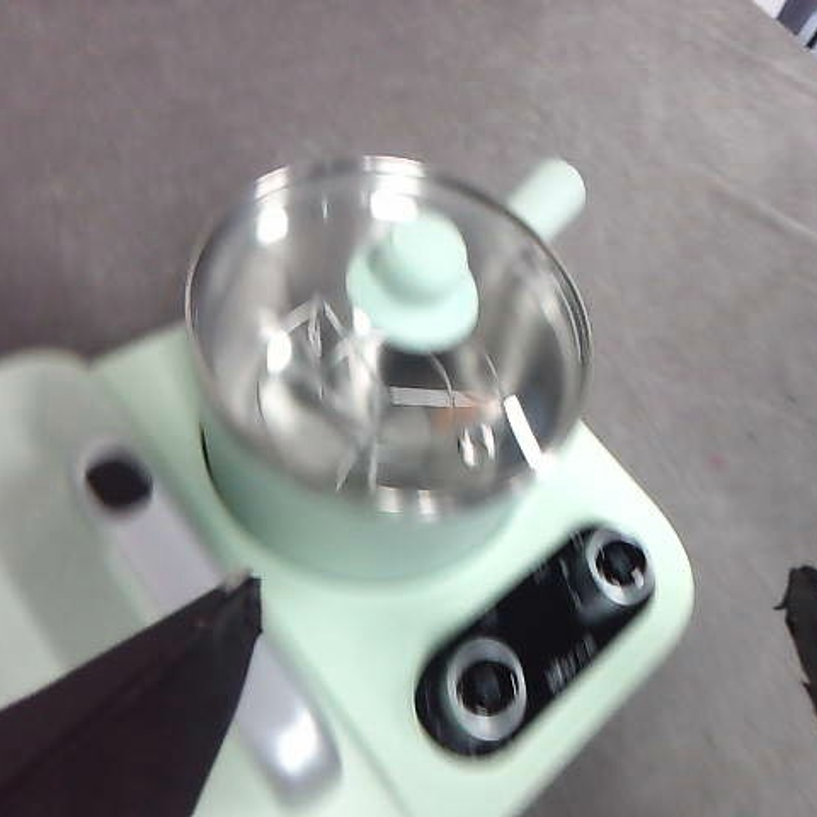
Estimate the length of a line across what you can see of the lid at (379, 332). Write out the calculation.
True size ~ 15.5 cm
Endpoints: (188, 297), (586, 370)
Apparent size = sqrt((586 - 188)**2 + (370 - 297)**2) = 405 px
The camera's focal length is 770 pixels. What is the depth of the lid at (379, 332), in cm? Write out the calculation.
Distance = focal length * true size / apparent size = 770 * 15.5 / 405 = 29.5 cm
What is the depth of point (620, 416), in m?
0.49
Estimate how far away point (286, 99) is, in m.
0.54
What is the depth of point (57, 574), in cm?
27.6
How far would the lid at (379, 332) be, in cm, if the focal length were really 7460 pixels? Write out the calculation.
Distance = focal length * true size / apparent size = 7460 * 15.5 / 405 = 285.5 cm
